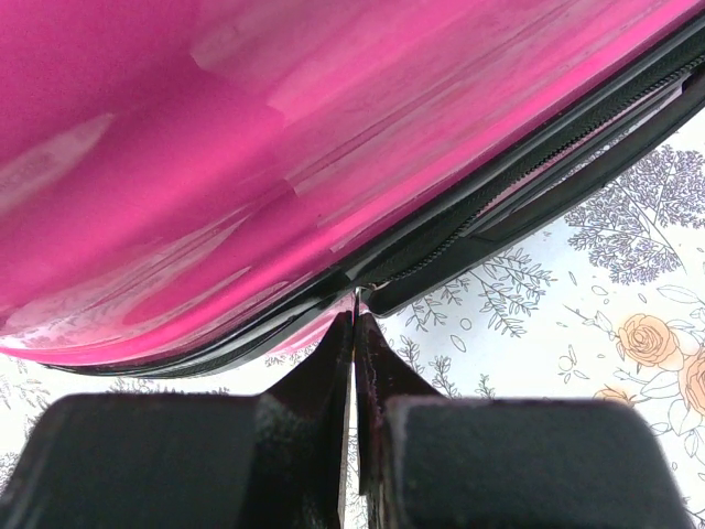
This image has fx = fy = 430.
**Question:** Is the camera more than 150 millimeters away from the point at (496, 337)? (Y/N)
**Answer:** Y

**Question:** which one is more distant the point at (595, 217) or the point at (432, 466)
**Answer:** The point at (595, 217) sits farther back.

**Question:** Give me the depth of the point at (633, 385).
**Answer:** 221 millimeters.

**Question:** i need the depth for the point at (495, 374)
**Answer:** 231 millimeters from the camera.

